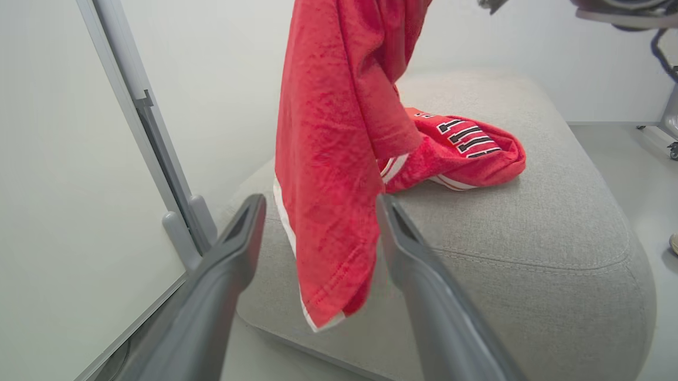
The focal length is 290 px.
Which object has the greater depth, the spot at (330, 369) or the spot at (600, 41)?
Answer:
The spot at (600, 41).
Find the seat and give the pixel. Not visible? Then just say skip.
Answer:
(541, 226)
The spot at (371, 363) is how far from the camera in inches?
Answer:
15.9 inches.
